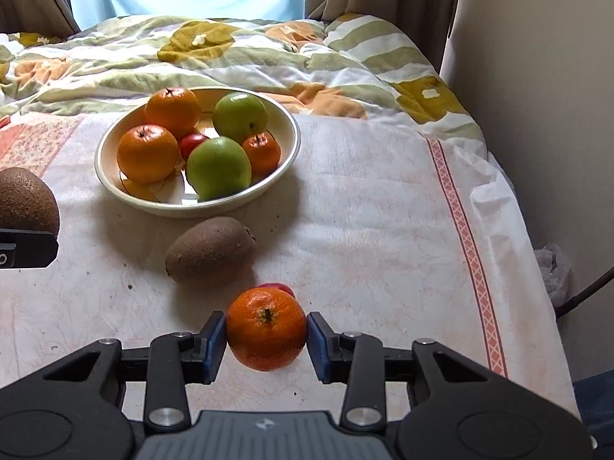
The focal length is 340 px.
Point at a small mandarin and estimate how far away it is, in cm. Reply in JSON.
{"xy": [265, 328], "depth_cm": 12.2}
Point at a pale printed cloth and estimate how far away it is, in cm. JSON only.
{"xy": [371, 233], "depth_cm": 28.1}
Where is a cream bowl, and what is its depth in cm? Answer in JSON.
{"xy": [110, 174], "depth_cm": 28.9}
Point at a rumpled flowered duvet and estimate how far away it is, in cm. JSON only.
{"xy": [169, 58], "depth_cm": 87.3}
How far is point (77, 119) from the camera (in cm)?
39.6
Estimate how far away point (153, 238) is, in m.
0.273
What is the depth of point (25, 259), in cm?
12.8
